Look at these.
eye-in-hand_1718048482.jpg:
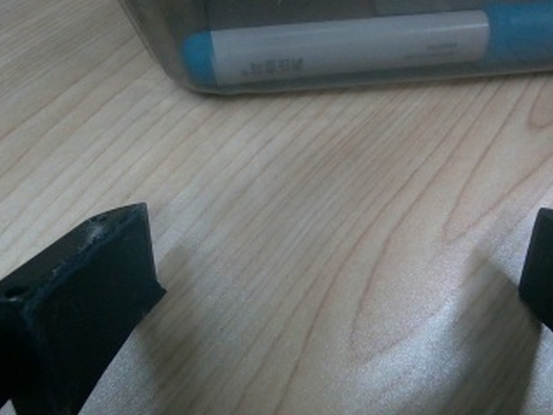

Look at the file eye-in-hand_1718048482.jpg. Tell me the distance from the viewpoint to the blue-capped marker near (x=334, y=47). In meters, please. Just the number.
0.109
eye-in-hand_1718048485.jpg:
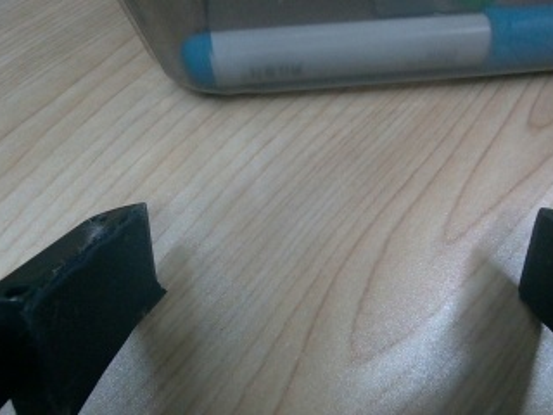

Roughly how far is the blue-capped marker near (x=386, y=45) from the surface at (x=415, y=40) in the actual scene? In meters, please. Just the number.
0.009
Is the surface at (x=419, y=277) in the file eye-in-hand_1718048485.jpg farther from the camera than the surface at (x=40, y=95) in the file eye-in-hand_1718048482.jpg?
No
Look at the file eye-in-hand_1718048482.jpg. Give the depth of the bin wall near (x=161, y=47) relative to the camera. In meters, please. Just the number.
0.110
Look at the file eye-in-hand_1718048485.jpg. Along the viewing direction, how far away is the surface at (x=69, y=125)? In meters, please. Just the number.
0.123
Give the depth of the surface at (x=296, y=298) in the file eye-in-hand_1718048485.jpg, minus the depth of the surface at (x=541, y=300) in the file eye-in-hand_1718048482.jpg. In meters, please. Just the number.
0.021
